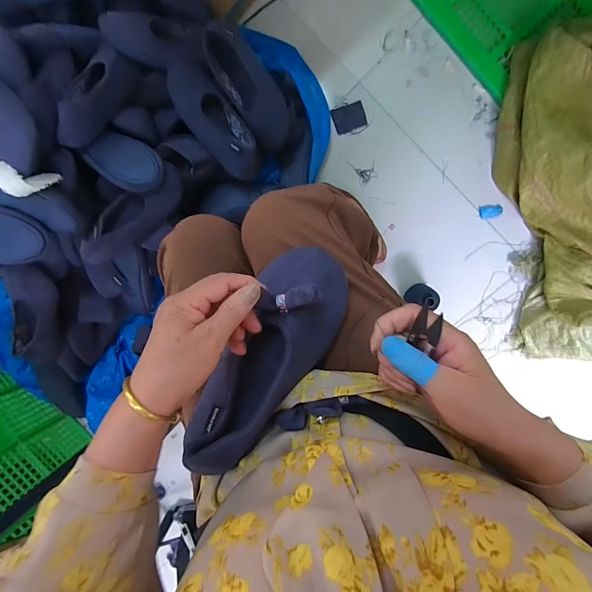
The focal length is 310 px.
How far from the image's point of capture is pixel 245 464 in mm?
305

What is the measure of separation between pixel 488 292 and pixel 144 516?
0.83m

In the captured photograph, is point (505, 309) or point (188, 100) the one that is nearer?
point (188, 100)

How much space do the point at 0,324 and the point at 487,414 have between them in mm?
1111

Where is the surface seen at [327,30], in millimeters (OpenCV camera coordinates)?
(78, -660, 763)

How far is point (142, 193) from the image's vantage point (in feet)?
2.00

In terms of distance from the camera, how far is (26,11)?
627mm

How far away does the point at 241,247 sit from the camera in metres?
0.37

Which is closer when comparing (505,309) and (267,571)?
(267,571)

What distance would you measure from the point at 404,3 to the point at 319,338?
2.880 ft

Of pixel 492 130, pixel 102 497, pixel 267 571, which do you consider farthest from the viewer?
pixel 492 130

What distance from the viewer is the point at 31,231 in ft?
1.89

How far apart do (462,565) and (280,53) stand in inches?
35.86

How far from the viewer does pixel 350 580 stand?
15.5cm

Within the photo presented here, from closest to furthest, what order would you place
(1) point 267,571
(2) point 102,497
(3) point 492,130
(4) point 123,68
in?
1. (1) point 267,571
2. (2) point 102,497
3. (4) point 123,68
4. (3) point 492,130

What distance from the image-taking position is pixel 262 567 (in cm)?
17.1

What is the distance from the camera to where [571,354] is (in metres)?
0.73

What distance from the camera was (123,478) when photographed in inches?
8.92

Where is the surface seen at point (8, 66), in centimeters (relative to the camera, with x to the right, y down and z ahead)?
(-51.7, -41.2, 55.2)

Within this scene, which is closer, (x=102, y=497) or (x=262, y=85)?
(x=102, y=497)

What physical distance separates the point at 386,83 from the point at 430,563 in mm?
894

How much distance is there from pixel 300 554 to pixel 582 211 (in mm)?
856

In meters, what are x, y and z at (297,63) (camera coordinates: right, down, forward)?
(0.003, -0.552, 0.730)
